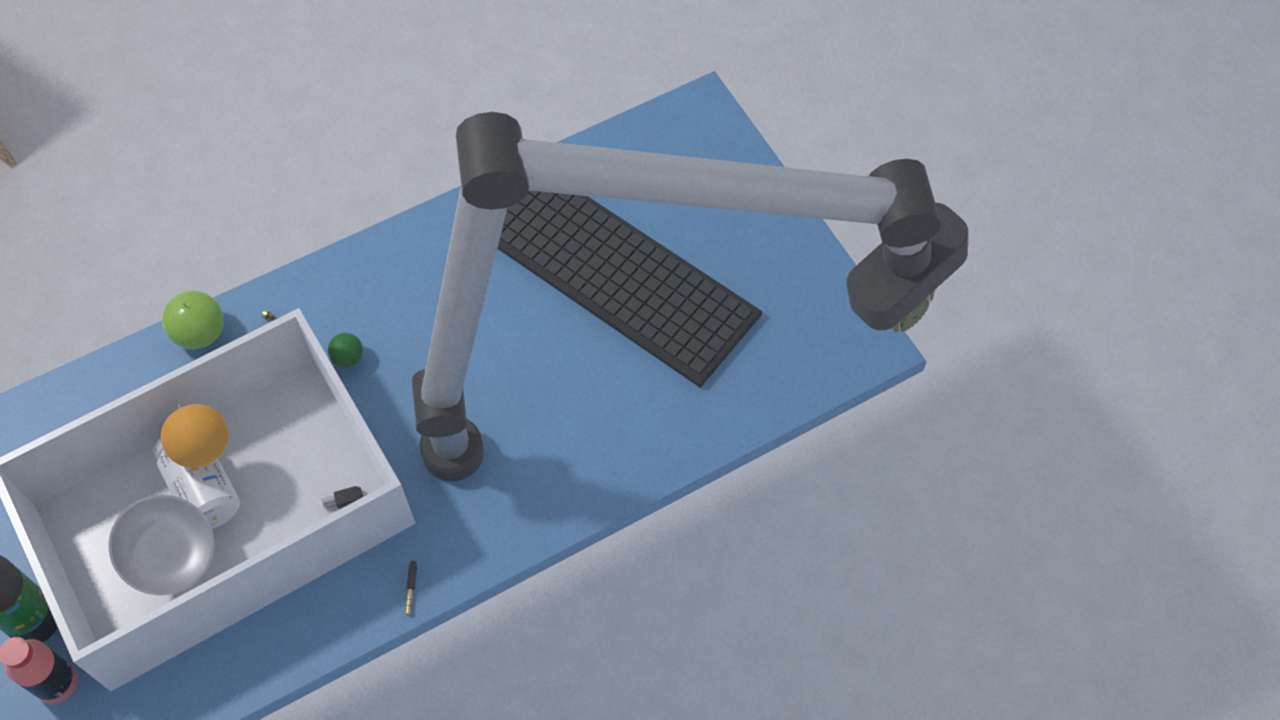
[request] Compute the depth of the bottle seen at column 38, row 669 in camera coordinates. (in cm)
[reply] 153 centimeters
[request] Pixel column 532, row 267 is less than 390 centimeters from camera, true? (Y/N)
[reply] Y
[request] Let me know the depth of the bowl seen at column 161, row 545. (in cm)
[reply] 164 centimeters
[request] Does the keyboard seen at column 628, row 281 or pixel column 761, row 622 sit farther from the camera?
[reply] pixel column 761, row 622
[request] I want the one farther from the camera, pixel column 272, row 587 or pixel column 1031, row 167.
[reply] pixel column 1031, row 167
